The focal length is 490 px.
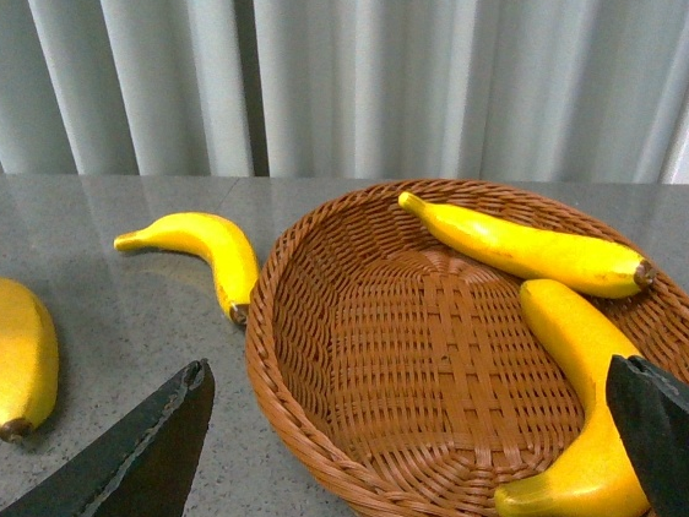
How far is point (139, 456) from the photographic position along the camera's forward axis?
0.237 feet

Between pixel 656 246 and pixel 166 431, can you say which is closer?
pixel 166 431

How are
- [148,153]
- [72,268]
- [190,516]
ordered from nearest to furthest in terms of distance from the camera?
[190,516] < [72,268] < [148,153]

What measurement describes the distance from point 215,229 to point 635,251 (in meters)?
0.322

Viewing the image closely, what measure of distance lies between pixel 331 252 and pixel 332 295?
3.7 centimetres

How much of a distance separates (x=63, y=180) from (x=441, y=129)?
1.639ft

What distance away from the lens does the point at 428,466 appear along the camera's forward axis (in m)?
0.249

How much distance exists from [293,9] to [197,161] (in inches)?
9.50

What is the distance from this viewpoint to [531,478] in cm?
21.0

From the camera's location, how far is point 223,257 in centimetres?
38.6

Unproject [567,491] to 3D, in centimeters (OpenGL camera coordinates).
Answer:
(9.2, -9.7, -19.8)

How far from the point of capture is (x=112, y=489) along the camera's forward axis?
0.217ft

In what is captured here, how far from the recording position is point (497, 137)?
650 mm

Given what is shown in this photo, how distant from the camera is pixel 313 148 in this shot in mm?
667

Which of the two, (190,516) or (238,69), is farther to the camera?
(238,69)

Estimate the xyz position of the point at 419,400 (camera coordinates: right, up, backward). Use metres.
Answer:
(0.045, -0.084, -0.287)

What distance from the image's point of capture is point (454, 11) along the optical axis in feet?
1.847

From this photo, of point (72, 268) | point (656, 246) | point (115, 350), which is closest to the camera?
point (115, 350)

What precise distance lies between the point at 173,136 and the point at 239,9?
0.188 metres

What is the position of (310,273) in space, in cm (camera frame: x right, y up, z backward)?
(-2.5, -1.1, -36.0)

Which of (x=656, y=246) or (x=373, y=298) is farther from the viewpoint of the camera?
(x=656, y=246)

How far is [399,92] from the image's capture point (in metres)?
0.624

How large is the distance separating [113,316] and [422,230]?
26.5cm
